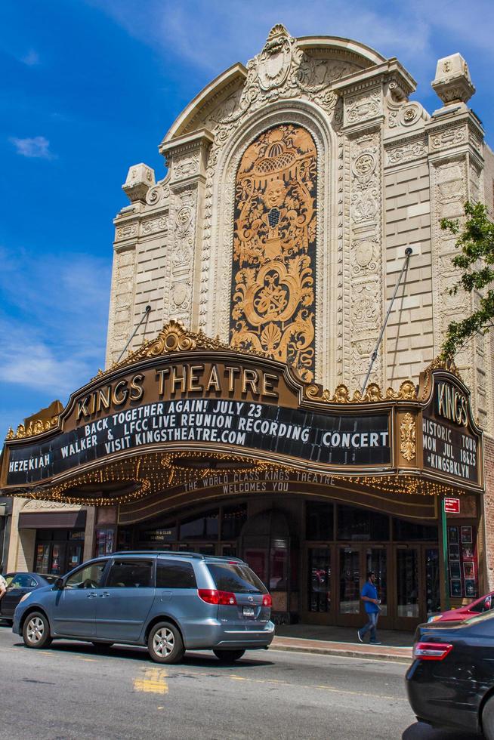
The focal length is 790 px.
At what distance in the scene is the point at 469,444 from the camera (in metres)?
19.2

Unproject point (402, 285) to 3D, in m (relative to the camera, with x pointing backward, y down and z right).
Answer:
(-22.22, -2.38, 4.39)

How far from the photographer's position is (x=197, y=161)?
2794cm

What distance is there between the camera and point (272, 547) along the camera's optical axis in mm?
22453

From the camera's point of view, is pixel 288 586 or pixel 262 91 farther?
pixel 262 91

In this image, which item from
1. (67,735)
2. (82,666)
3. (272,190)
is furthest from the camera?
(272,190)

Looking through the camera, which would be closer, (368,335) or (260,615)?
(260,615)

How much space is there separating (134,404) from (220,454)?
9.86ft

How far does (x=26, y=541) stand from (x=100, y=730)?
24.2 m

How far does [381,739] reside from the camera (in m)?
7.41

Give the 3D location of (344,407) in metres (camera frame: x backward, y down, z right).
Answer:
(-17.05, 0.81, 2.12)

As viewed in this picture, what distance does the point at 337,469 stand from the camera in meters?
16.7

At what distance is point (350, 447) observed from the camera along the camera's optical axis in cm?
1677

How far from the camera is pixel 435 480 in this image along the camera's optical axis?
55.9ft

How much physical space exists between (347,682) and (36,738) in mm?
5509

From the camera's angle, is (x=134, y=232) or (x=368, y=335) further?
(x=134, y=232)

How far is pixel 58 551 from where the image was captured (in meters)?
29.4

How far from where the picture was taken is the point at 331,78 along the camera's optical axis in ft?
84.4

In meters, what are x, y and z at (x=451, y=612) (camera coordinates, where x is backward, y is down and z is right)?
(-16.27, 5.01, 4.23)

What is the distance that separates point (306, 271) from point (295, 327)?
1792mm

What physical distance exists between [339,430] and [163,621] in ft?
20.5

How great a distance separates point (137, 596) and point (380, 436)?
6.31m

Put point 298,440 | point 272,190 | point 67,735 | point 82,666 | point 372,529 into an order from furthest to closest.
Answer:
point 272,190
point 372,529
point 298,440
point 82,666
point 67,735
